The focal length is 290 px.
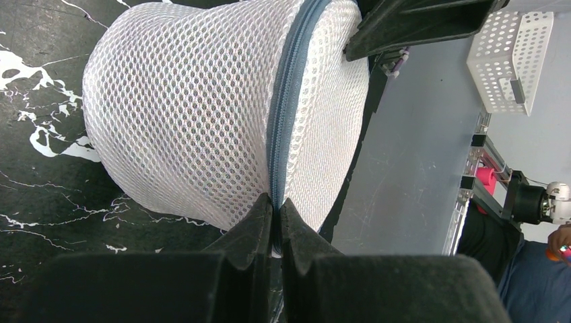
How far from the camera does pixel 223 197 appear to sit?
0.148 m

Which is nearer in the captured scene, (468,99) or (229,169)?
(229,169)

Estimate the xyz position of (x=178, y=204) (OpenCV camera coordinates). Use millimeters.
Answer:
(-62, 25, 176)

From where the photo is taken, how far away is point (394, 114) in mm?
475

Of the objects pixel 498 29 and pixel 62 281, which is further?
pixel 498 29

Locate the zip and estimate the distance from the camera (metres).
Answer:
(285,101), 0.115 metres

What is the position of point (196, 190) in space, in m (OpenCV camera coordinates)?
(-0.045, 0.014, 0.155)

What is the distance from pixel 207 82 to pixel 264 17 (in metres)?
0.040

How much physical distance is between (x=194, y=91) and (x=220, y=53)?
0.022 meters

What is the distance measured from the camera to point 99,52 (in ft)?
0.533

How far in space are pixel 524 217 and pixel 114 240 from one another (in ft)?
3.136

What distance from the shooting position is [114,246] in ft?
0.788

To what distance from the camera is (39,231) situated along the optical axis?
0.686 ft

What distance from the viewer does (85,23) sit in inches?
8.41

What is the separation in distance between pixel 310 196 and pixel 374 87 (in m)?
0.312

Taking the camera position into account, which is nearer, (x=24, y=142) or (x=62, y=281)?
(x=62, y=281)

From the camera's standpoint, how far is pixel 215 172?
5.58 inches

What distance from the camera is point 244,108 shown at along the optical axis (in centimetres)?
12.8
